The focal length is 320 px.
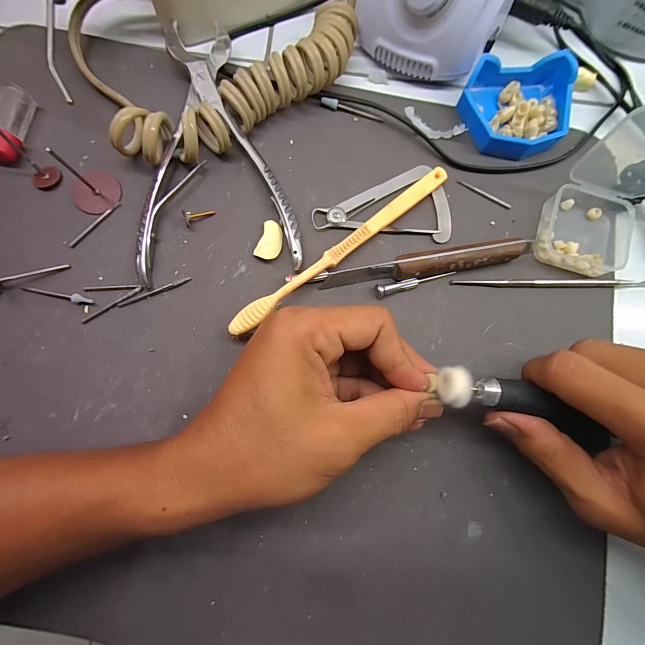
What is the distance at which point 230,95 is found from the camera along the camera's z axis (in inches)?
8.33

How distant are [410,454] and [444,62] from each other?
0.910ft

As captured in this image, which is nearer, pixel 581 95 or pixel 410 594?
pixel 410 594

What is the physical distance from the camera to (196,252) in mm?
224

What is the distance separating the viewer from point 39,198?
0.228 metres

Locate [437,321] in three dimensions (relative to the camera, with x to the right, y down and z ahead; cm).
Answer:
(8.0, 0.0, 22.3)

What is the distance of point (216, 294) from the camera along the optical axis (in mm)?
215

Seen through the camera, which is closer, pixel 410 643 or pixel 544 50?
pixel 410 643

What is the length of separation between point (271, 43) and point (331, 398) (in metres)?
0.285

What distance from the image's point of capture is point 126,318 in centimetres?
21.7

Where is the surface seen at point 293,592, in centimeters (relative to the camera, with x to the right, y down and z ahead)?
(-1.8, 16.4, 19.6)

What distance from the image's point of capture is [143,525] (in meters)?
0.136

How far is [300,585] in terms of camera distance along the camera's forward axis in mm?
197

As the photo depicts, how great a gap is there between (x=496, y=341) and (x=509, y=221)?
0.298ft

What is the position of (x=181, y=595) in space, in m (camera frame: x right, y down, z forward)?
(-0.085, 0.164, 0.195)

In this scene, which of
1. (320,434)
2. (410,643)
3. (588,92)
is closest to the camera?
(320,434)

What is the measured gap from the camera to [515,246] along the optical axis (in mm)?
218

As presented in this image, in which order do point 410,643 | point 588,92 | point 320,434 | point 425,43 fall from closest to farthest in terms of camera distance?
1. point 320,434
2. point 410,643
3. point 425,43
4. point 588,92

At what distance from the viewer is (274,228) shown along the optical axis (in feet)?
0.729

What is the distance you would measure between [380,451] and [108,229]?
239 millimetres

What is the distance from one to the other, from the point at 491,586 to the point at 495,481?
64 mm

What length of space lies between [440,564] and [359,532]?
5.3 cm
